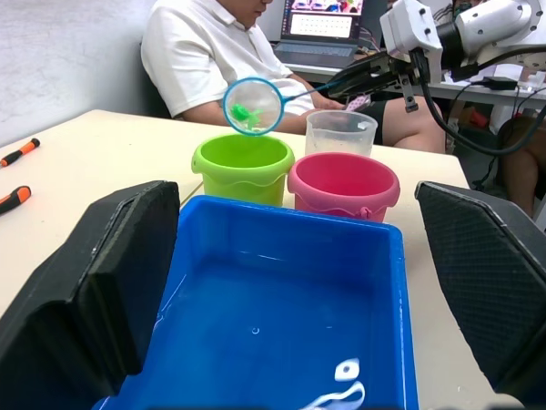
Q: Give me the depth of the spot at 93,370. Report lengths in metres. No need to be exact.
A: 0.06 metres
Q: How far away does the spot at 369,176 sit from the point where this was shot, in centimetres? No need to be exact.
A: 38 centimetres
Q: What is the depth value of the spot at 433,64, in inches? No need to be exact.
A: 13 inches
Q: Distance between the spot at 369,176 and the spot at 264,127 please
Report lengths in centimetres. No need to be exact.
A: 13 centimetres
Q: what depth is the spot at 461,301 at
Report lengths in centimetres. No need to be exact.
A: 8 centimetres
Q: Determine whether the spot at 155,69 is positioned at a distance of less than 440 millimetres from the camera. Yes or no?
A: No
